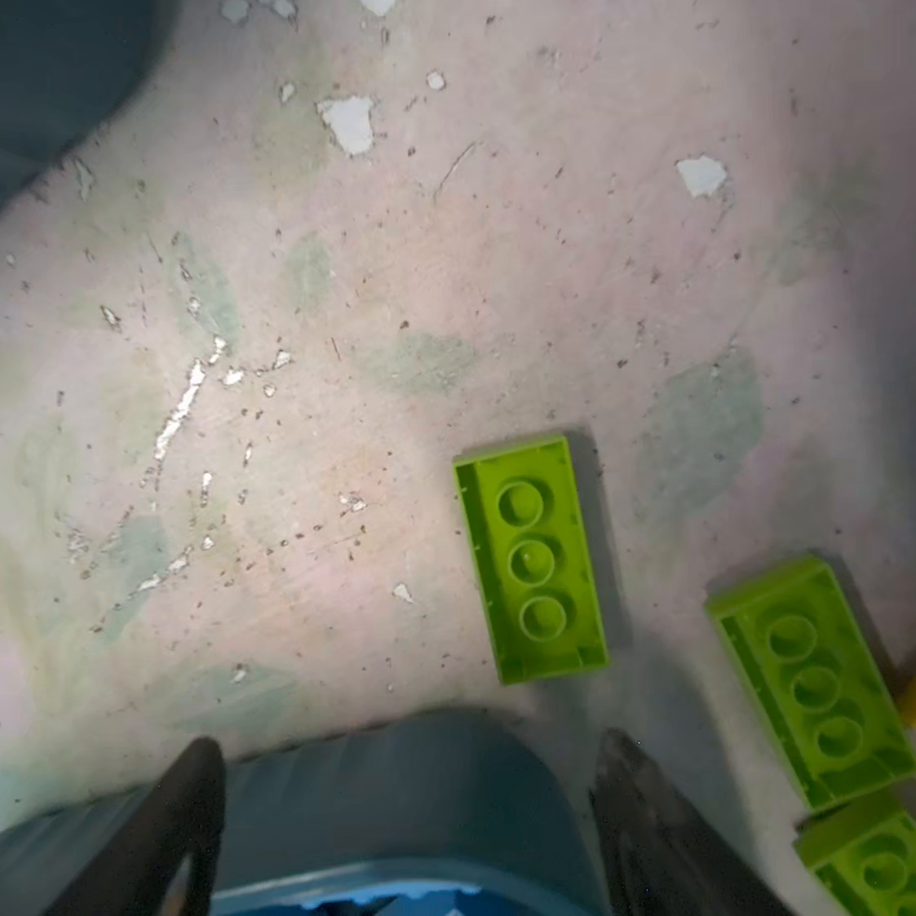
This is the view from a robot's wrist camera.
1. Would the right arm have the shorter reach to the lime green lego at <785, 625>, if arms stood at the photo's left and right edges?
yes
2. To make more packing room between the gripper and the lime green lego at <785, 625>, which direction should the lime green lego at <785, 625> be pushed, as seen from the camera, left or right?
right
